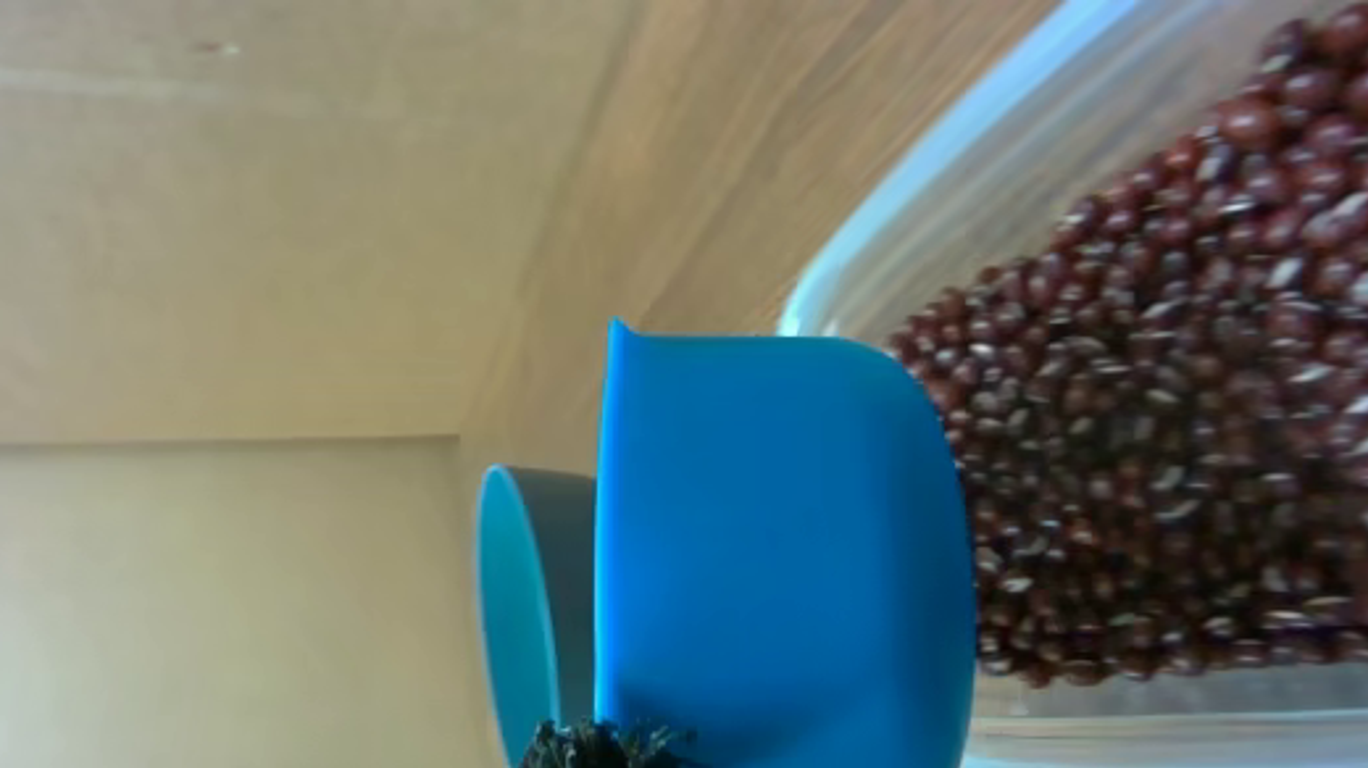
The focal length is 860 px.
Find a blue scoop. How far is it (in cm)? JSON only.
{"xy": [782, 574], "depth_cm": 10.4}
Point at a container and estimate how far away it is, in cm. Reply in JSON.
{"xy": [1340, 737], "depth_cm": 16.4}
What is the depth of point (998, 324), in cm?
18.9
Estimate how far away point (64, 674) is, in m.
1.070
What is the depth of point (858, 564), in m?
0.105
